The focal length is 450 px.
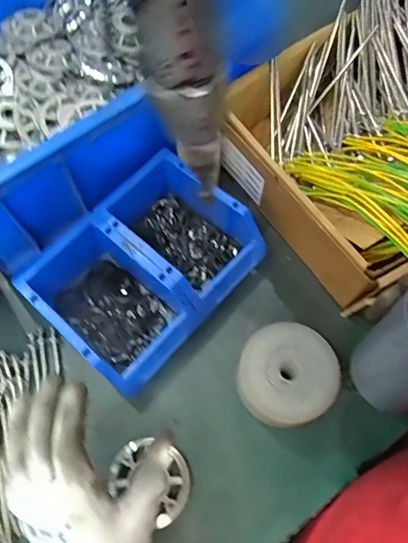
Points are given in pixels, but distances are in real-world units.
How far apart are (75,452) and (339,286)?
0.293 meters

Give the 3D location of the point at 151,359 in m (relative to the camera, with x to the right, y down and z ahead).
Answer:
(-0.051, 0.085, 0.432)

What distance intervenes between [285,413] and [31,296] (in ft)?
0.839

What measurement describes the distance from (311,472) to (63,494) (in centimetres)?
23.8

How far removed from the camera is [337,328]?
0.474m

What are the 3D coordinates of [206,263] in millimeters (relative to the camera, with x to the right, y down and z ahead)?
(3, -9, 500)

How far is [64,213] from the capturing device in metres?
0.491

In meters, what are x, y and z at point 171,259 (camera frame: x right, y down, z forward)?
(-0.037, -0.014, 0.506)

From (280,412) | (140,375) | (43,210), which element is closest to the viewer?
(280,412)

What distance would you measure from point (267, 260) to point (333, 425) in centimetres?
18.7

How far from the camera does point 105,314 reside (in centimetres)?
47.4

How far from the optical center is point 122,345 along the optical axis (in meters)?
0.464

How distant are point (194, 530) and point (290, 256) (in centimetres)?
29.3

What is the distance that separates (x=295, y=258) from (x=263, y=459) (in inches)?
8.47

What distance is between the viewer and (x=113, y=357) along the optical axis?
0.458 meters

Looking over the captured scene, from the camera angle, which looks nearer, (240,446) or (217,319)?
(240,446)

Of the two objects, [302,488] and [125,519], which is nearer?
[125,519]

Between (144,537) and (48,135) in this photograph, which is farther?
(48,135)

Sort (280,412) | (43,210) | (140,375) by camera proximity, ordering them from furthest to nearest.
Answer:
(43,210) → (140,375) → (280,412)

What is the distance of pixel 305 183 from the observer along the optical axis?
1.579 ft

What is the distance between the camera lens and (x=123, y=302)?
0.483 meters

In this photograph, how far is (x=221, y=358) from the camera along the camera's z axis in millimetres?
468

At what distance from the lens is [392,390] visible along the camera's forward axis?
1.237ft
